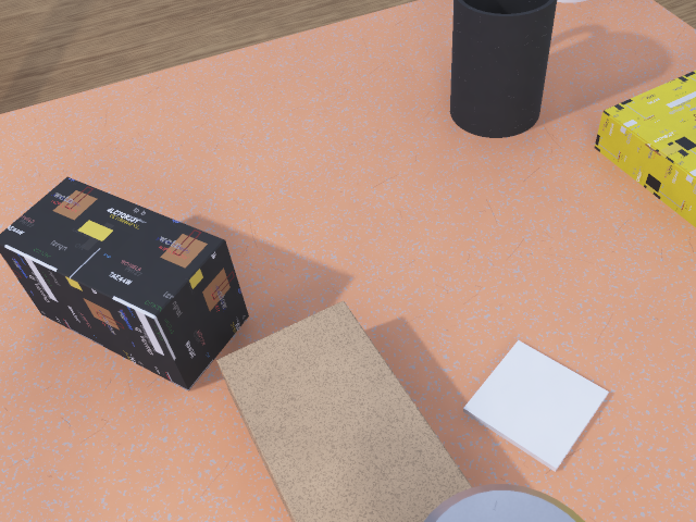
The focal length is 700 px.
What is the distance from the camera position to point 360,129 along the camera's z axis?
56.0cm

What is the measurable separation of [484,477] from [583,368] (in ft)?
0.30

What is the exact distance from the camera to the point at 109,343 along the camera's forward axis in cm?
42.5

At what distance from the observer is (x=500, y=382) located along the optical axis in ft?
1.29

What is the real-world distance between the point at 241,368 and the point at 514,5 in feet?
1.13

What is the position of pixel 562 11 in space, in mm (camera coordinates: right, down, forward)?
(200, -232, 652)

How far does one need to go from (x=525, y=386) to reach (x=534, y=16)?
24.6cm

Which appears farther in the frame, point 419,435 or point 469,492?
point 419,435

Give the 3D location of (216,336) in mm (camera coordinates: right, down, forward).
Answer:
(-78, 45, 417)

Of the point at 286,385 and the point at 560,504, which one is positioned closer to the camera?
the point at 560,504

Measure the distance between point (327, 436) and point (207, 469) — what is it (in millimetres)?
78

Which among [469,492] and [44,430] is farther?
[44,430]

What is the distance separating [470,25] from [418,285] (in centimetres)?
18.5

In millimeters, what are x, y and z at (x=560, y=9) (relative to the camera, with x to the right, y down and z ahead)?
(199, -235, 655)

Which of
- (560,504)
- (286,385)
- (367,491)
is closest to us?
(560,504)

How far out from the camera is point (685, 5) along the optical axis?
1.96 metres

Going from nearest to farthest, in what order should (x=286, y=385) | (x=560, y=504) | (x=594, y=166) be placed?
1. (x=560, y=504)
2. (x=286, y=385)
3. (x=594, y=166)

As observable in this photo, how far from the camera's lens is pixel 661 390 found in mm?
386

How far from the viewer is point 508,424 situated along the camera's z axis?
376 mm

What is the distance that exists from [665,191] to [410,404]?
25.0 cm

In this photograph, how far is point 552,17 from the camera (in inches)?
19.06

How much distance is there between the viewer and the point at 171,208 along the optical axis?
51.7cm

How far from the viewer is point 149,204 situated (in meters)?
0.52
